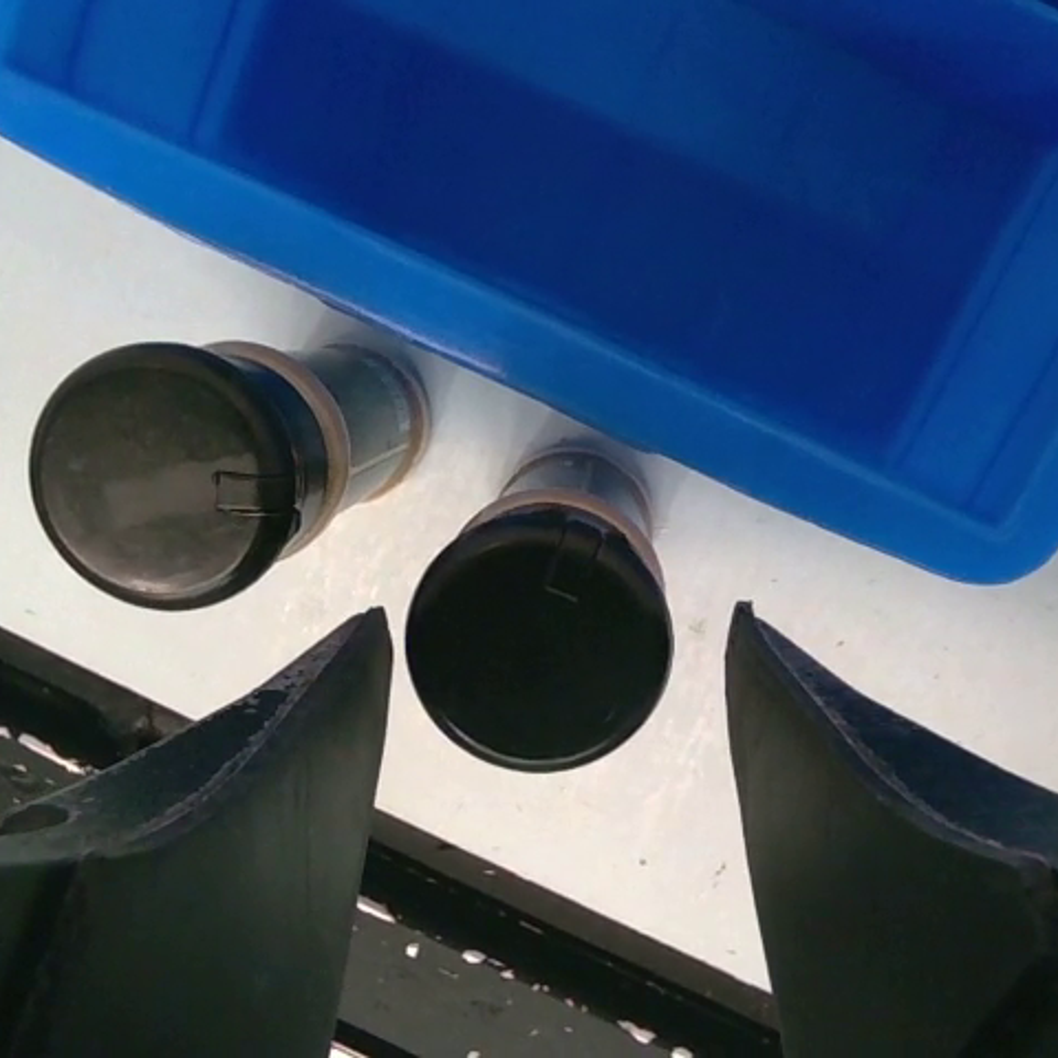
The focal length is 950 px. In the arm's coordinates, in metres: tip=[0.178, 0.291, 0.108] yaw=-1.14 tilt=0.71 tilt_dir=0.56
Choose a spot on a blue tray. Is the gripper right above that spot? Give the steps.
Blue tray: pixel (821, 232)
Where the gripper would land: (555, 636)
Error right in the picture ≈ 0.052 m
Error up in the picture ≈ 0.072 m
Picture right, in the arm's axes = (cos(yaw), sin(yaw)) = (cos(-1.14), sin(-1.14)) = (0.418, -0.909)
Picture up, in the arm's axes = (-sin(yaw), cos(yaw)) = (0.909, 0.418)
Move = error right × picture right + error up × picture up = 0.052 × (0.418, -0.909) + 0.072 × (0.909, 0.418) = (0.087, -0.017) m
Goal = tip + move = (0.178, 0.291) + (0.087, -0.017) = (0.265, 0.274) m
Length of the move = √(0.087² + (-0.017)²) = 0.089 m
Lined up (within 0.02 m)? 0.089 ≥ 0.02, so no
